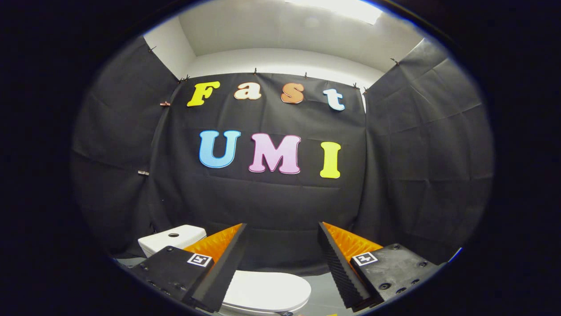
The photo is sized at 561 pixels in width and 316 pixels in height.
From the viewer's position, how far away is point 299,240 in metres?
0.88

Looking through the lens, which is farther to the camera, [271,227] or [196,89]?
[196,89]

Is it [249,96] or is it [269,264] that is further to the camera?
[249,96]

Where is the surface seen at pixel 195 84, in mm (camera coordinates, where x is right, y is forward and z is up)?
(-864, 1120, 865)

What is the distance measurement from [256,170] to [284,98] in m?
0.71

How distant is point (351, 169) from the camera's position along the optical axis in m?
1.03

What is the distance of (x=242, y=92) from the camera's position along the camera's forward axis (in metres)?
1.12

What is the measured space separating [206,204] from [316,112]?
1.15 m

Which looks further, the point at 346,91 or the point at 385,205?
the point at 346,91

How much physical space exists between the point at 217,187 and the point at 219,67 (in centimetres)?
149.9

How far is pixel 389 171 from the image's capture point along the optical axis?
797 mm

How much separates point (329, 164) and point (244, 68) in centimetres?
139.9

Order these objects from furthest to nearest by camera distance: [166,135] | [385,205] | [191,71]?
[191,71], [166,135], [385,205]

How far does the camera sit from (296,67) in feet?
4.28

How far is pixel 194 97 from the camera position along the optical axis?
107.7 centimetres

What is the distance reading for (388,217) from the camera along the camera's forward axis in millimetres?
696

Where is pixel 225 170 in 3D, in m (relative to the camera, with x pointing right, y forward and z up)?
(-0.370, 0.932, -0.090)

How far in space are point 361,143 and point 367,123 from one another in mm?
243

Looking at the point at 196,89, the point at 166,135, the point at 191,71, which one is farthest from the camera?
the point at 191,71

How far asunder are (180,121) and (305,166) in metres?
1.12

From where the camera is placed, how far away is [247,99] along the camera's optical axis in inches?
43.30

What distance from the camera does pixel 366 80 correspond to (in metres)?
1.36

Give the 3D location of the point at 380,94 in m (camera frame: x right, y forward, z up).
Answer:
(0.857, 0.933, 0.649)
